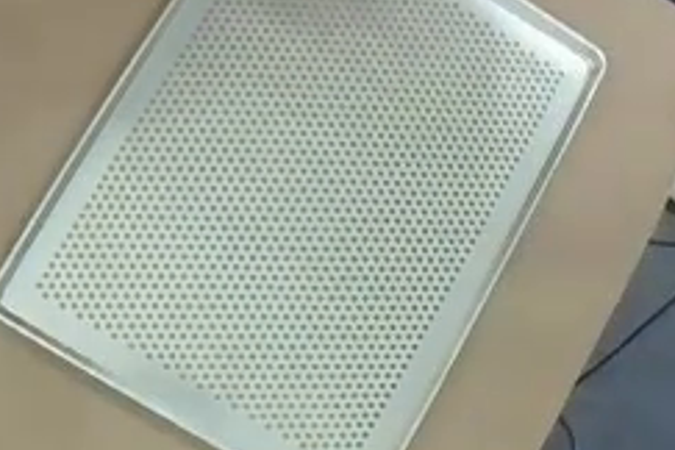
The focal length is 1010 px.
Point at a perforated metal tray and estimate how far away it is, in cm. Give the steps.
Position in the image: (268, 245)
Opposite edges: (124, 75), (486, 292)
Apparent size = √((486 − 124)² + (292 − 75)²) = 422 px
Physical size ≈ 30.7 cm
Distance from the camera = focal length × physical size / apparent size = 1010 × 30.7 / 422 = 73.5 cm
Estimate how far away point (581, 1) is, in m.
0.756
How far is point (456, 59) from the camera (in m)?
0.738
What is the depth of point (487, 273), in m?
0.726
